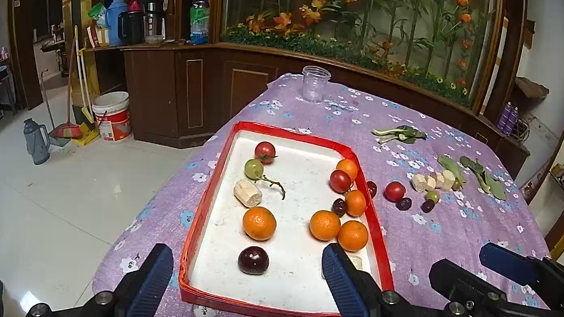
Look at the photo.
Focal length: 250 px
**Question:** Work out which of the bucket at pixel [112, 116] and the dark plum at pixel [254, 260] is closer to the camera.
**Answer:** dark plum

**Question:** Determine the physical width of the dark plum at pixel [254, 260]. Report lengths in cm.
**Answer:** 2.9

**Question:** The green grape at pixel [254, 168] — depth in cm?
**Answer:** 32.8

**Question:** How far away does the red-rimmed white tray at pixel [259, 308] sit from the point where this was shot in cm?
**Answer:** 17.8

